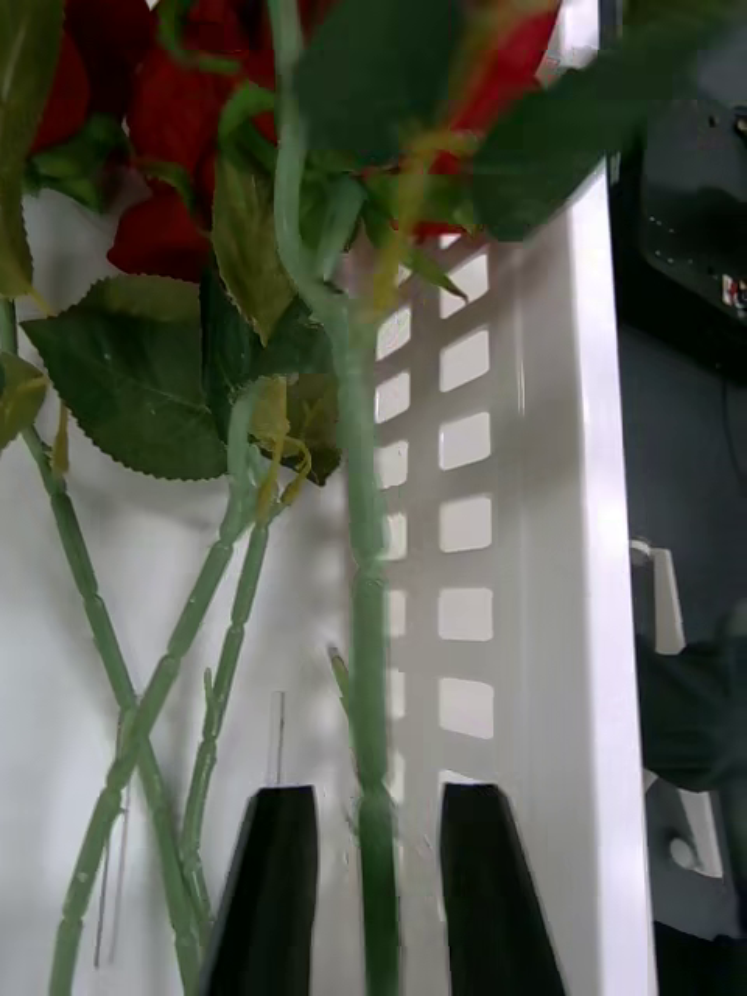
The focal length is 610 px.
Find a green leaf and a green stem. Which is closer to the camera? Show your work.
Green leaf: pixel (131, 368), depth ≈ 16.7 cm
Green stem: pixel (217, 693), depth ≈ 19.3 cm
Comparison: 16.7 < 19.3
Closer to the camera: green leaf
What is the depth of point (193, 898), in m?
0.178
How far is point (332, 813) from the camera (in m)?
0.201
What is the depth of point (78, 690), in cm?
17.7
